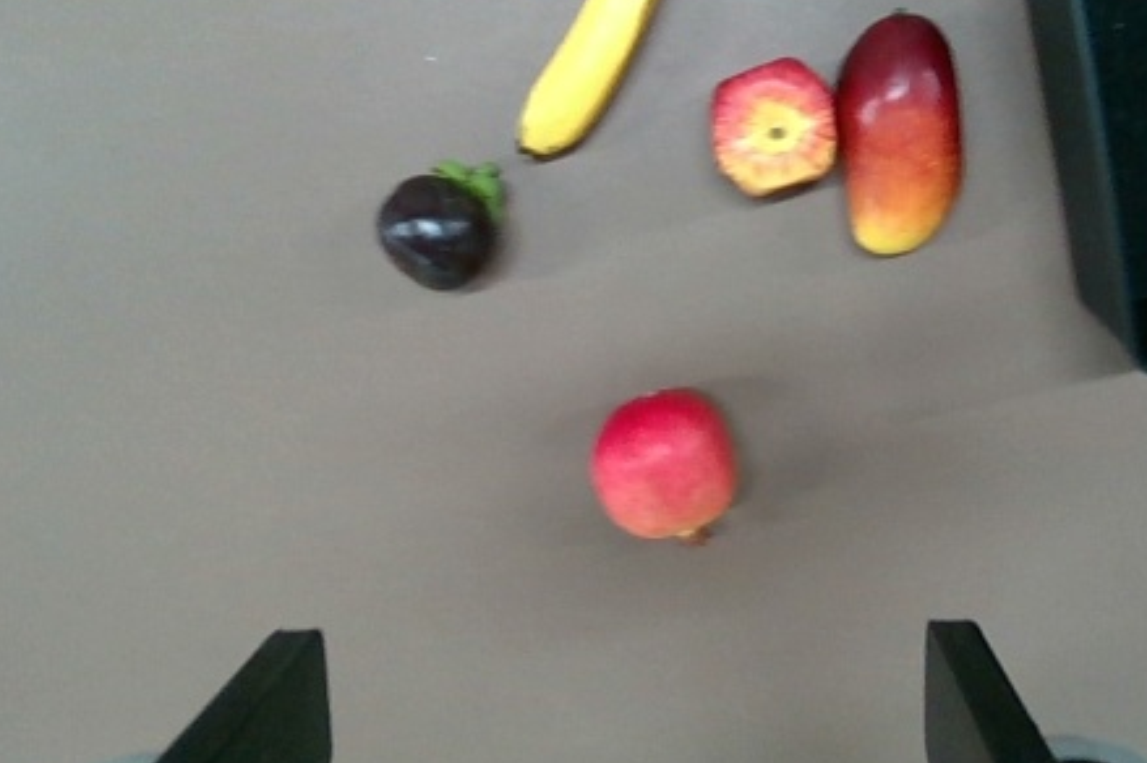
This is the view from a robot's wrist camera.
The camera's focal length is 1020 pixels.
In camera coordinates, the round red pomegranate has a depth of 52.7 centimeters.
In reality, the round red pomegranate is 7.7 centimeters wide.
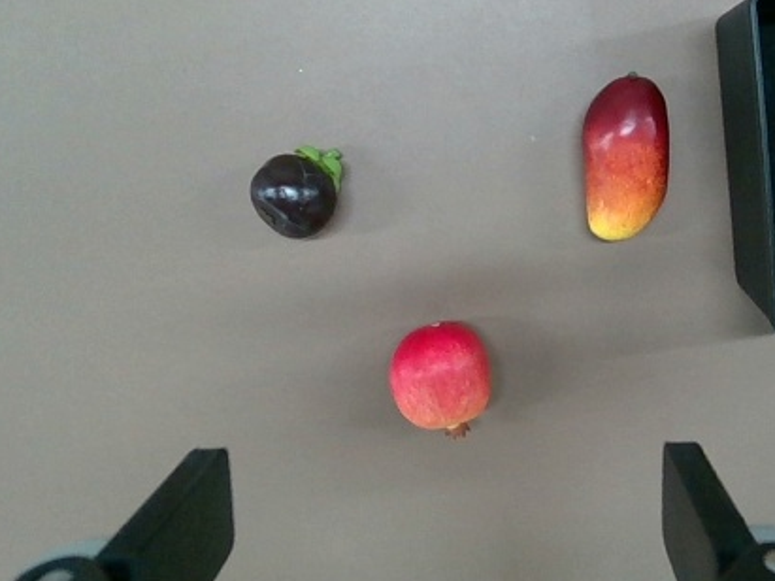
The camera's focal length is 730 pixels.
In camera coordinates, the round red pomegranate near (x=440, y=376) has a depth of 53.1 centimeters.
